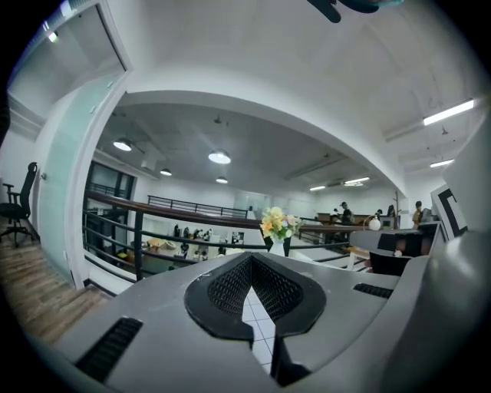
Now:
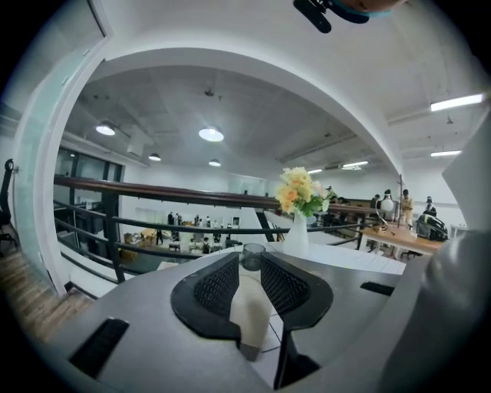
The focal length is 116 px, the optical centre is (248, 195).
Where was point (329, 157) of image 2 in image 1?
[331, 175]
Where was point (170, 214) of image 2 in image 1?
[176, 226]
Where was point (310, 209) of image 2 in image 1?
[283, 235]
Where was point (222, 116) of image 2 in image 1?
[230, 138]
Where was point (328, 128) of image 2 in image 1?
[327, 150]
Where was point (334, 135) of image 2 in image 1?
[334, 155]
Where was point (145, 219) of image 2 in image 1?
[153, 228]
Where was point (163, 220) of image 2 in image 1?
[169, 231]
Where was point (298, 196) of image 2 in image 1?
[272, 226]
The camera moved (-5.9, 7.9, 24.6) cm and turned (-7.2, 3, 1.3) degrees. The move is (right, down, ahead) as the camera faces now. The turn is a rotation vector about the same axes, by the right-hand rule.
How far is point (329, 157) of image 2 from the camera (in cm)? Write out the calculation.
Same point in image 1: (331, 175)
Lens distortion: too large to triangulate
Depth ≈ 458.5 cm
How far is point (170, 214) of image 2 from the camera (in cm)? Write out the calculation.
Same point in image 1: (176, 226)
Lens distortion: too large to triangulate
Depth ≈ 512.0 cm
